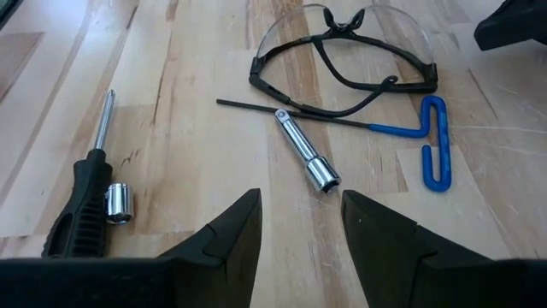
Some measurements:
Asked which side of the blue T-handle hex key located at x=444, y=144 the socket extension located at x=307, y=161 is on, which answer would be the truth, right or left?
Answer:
Left
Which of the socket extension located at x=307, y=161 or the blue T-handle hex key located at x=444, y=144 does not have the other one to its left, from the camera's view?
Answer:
The socket extension
